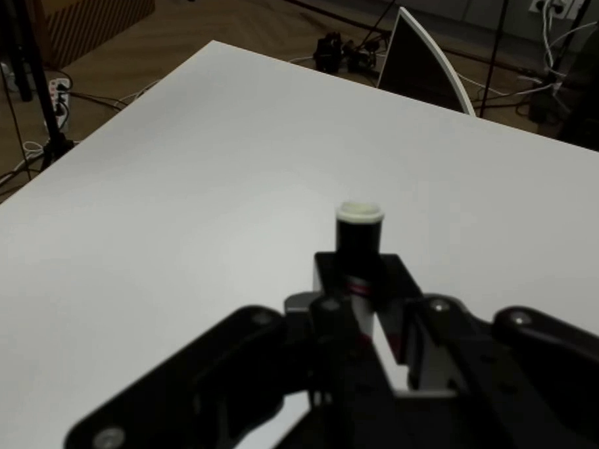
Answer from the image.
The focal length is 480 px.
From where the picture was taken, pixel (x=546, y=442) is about 3.0 inches away.
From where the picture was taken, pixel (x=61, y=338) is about 14.4 inches away.
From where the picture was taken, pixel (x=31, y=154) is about 64.9 inches away.
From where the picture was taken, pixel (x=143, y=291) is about 16.1 inches away.
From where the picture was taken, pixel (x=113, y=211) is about 18.5 inches away.
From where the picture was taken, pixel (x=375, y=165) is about 23.0 inches away.
